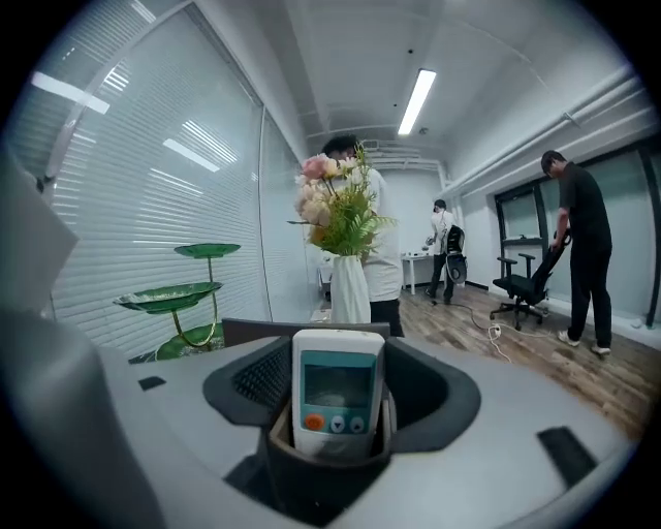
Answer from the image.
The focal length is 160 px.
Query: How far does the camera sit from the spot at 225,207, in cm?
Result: Looks like 71.4 cm.
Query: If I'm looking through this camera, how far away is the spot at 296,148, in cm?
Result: It's roughly 193.5 cm from the lens.
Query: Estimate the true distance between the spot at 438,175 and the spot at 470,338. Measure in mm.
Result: Just about 3595 mm.
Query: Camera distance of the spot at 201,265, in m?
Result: Roughly 0.563 m.
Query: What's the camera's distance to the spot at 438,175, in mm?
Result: That's 3043 mm.
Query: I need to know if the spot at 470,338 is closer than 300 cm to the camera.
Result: Yes.
